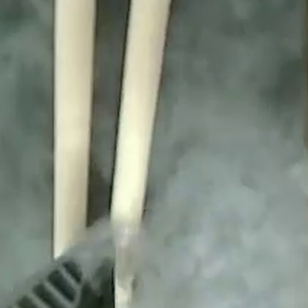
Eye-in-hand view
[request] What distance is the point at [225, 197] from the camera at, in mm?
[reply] roughly 124mm
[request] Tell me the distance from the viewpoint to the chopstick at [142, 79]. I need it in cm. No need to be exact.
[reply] roughly 11cm
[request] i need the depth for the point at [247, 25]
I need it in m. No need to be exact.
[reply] roughly 0.11m
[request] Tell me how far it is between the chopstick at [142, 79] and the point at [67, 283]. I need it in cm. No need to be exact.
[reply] roughly 4cm
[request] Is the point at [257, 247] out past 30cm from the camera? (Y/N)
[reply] N
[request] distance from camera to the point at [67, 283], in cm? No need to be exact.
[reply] roughly 11cm
